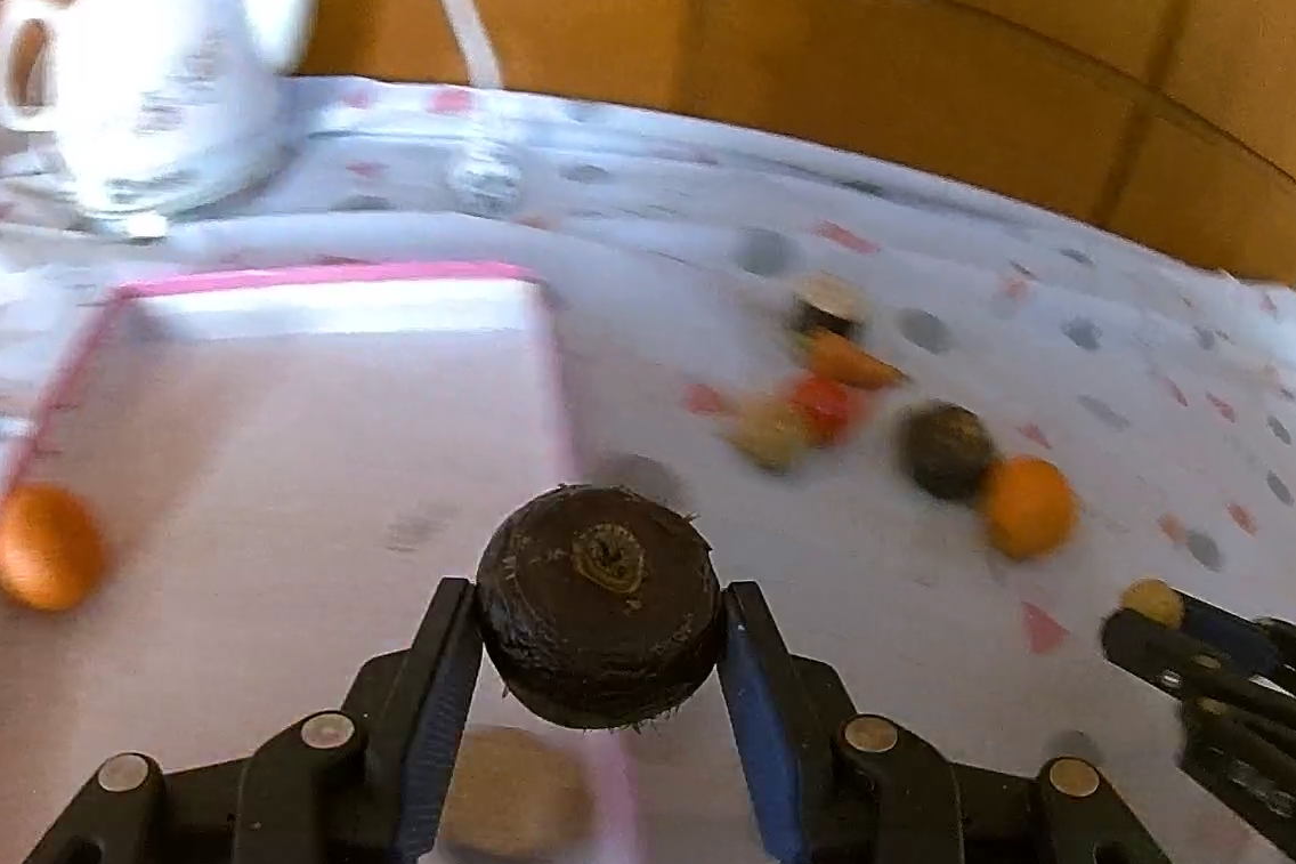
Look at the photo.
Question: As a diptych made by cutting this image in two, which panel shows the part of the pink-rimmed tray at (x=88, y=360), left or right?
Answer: left

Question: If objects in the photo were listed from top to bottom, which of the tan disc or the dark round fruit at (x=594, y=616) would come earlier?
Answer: the dark round fruit

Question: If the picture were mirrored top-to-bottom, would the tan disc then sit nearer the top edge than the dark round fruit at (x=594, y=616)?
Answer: yes

